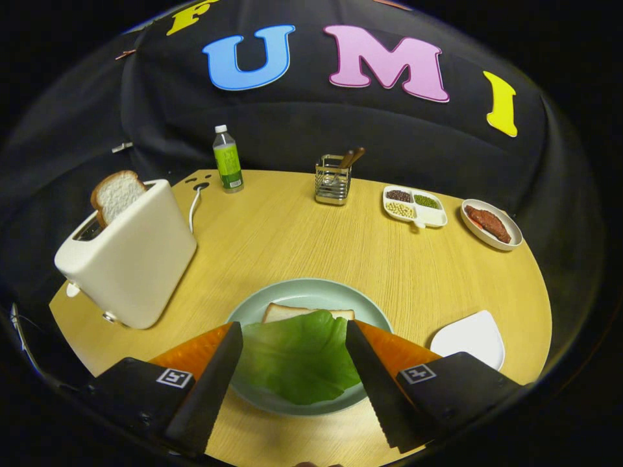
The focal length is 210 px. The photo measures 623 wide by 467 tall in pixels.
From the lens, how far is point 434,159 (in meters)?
0.561

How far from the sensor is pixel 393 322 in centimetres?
26.4

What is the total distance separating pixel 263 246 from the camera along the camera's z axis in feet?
1.293

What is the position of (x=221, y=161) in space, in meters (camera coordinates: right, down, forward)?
(-0.228, -0.216, 0.489)

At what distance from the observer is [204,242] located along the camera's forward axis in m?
0.399

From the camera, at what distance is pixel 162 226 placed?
25.7 centimetres

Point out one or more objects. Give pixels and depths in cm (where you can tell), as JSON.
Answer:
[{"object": "green plate", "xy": [304, 288], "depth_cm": 28.1}, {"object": "white toaster", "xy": [131, 256], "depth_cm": 19.6}, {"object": "leafy greens", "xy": [296, 353]}, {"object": "white tray", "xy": [472, 338]}, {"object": "bread", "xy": [281, 313], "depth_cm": 24.0}]

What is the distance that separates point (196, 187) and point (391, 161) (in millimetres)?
629

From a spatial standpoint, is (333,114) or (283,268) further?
(333,114)

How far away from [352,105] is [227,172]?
0.422 m

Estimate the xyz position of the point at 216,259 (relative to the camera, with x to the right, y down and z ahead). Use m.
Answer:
(-0.175, 0.053, 0.362)

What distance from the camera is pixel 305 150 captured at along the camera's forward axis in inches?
25.26

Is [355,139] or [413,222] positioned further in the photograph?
[355,139]

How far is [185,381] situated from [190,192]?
0.667 m

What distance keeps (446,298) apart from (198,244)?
1.578ft

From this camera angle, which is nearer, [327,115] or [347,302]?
[347,302]

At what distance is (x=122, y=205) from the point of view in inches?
7.99

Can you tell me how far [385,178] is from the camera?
64.9 centimetres
